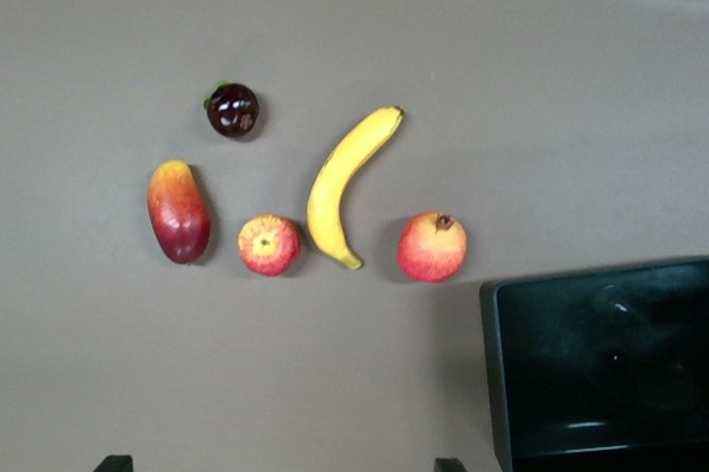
From the banana at [365, 139] to the apple at [432, 241] it is 140 mm.
Measured across, the apple at [432, 241] comes to 73 mm.
The width across the dark fruit at [230, 106] works out to 61 mm.
Along the camera's viewing axis, the dark fruit at [230, 106] is 568 mm out.
The photo places the banana at [365, 139] at a depth of 572 mm.
